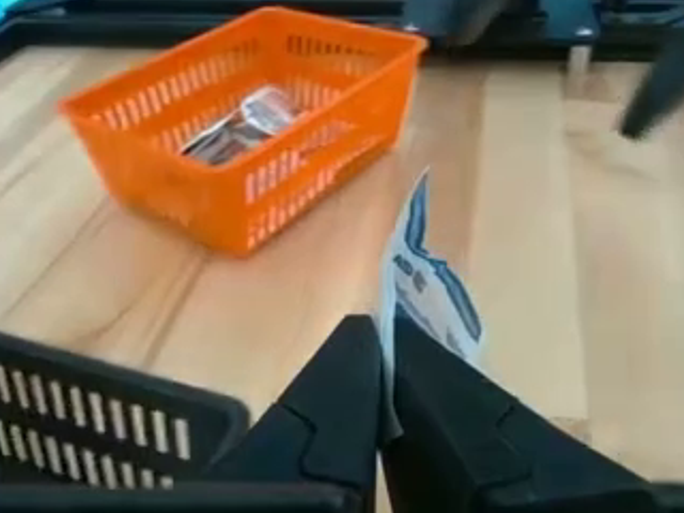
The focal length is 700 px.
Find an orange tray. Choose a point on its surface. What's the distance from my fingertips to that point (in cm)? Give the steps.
Where the fingertips would meet: at (378, 352), depth ≈ 11.0 cm
Orange tray: at (340, 65), depth ≈ 40.1 cm
Ahead = object depth - fingertip depth = 40.1 - 11.0 = 29.1 cm
Right of the fingertips ≈ 0.5 cm
Down from the fingertips ≈ -11.5 cm
Total distance = √(ahead² + right² + down²) = √(29.1² + 0.5² + (-11.5)²) = 31.3 cm
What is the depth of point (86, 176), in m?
0.39
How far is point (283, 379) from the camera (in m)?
0.26
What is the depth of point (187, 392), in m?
0.18
